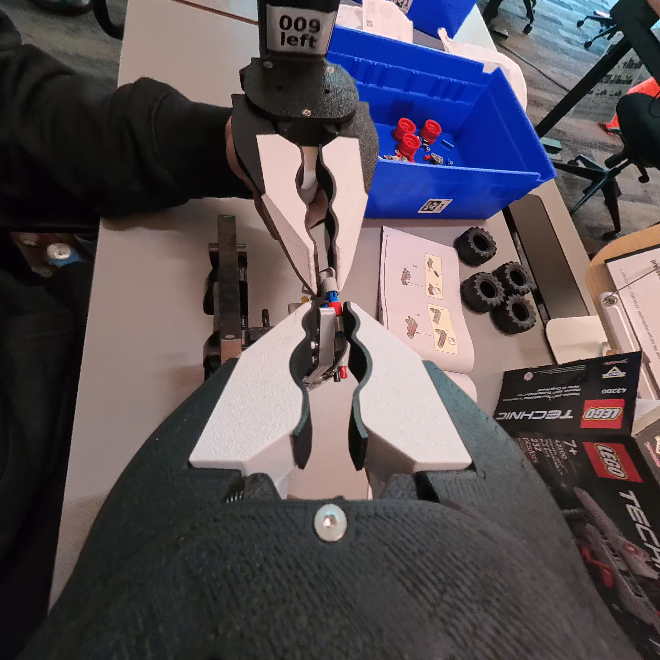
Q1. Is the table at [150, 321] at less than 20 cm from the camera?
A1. No.

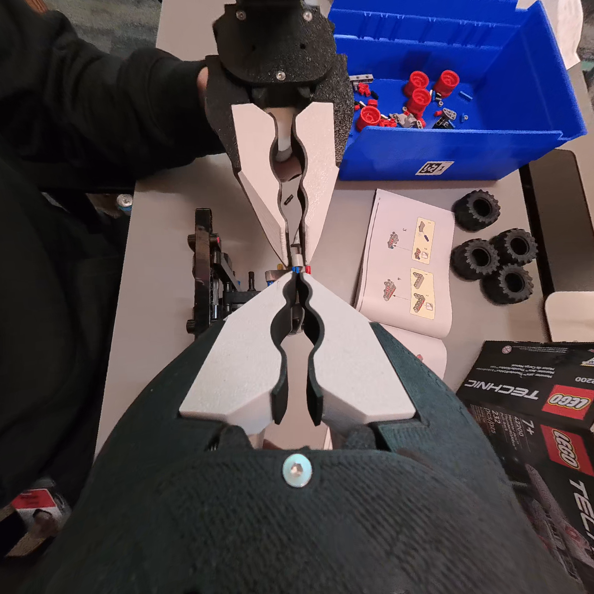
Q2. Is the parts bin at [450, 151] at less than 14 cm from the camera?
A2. No.

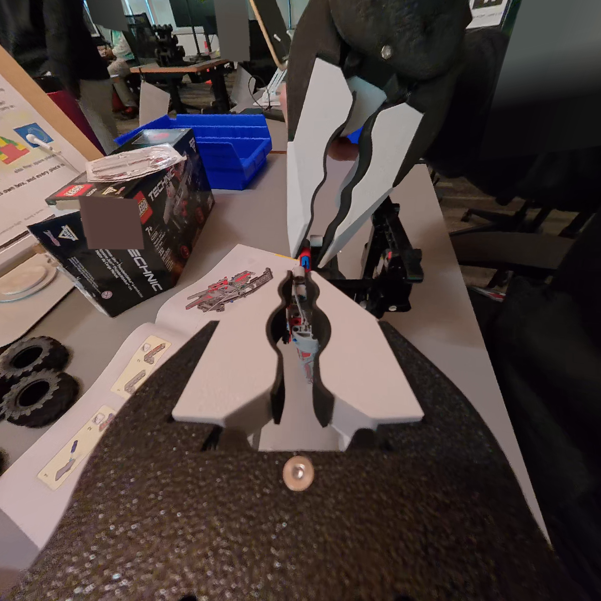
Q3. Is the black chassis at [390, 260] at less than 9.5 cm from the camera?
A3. No.

